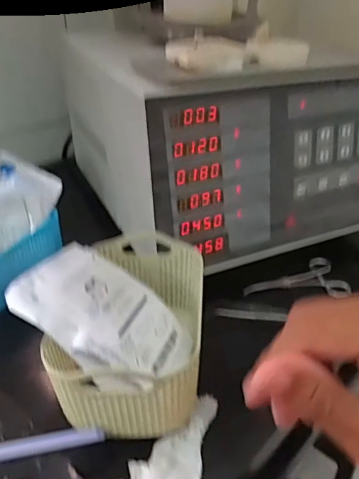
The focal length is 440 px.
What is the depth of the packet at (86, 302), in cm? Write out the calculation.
Endpoints: (36, 265), (173, 372)
Actual span ≈ 14.7 cm
Apparent span = √((173 - 36)² + (372 - 265)²) = 174 px
Distance from the camera = focal length · actual span / apparent span = 440 · 14.7 / 174 = 37.2 cm
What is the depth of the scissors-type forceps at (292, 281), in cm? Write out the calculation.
Endpoints: (242, 290), (352, 291)
Actual span ≈ 13.0 cm
Apparent span = √((352 - 242)² + (291 - 290)²) = 110 px
Distance from the camera = focal length · actual span / apparent span = 440 · 13.0 / 110 = 52.0 cm
